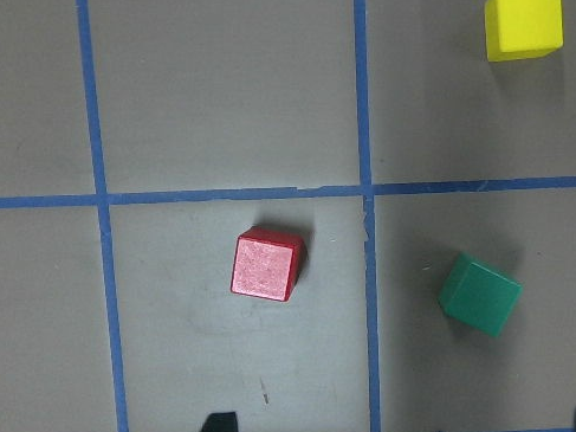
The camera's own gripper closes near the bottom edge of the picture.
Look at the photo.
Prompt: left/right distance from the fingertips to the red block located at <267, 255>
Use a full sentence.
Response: The lateral offset of the red block located at <267, 255> from the gripper fingertips is 8.9 centimetres left.

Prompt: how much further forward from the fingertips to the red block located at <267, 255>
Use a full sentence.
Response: Counting only the direction the gripper points, the red block located at <267, 255> is ahead of the jaw tips by 28.6 centimetres.

